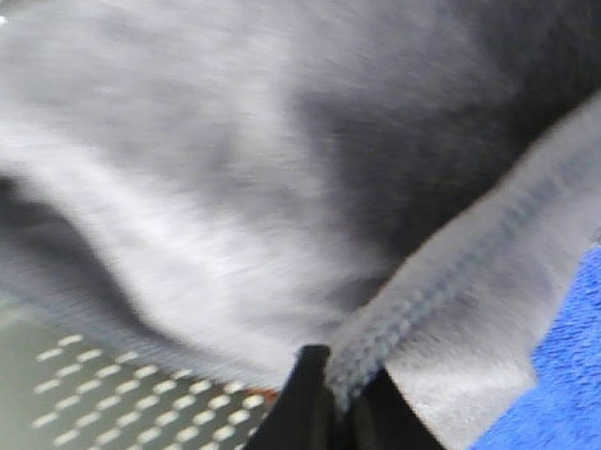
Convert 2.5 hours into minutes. 150 minutes
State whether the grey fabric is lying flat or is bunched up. The grey fabric is bunched up with raised folds.
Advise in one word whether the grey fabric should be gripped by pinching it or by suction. Pinching
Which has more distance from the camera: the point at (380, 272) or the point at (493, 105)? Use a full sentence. Between the point at (493, 105) and the point at (380, 272), the greater distance from the camera belongs to the point at (380, 272).
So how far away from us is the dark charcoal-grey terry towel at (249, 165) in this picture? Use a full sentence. The dark charcoal-grey terry towel at (249, 165) is at a depth of 16 centimetres.
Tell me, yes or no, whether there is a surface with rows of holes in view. Yes, at the lower left.
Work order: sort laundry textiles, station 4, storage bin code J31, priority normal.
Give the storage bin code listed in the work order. The storage bin code is J31.
